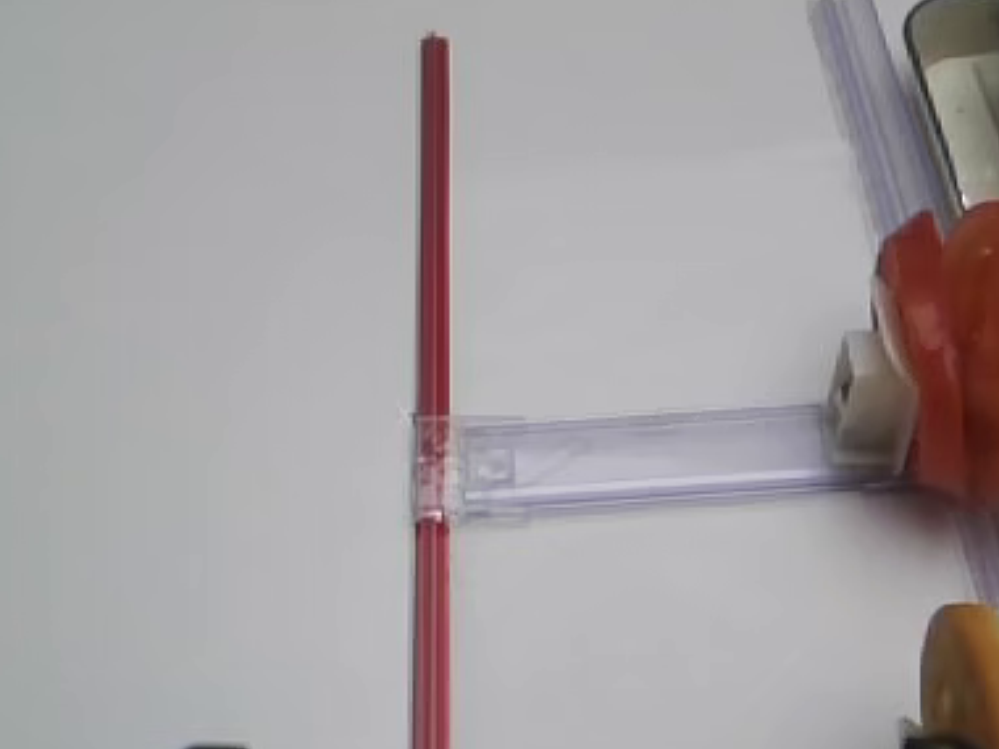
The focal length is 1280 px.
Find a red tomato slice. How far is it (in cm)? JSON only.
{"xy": [913, 314], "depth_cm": 35.8}
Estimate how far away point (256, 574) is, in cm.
39.2
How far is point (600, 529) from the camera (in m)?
0.397
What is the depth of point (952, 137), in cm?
49.1
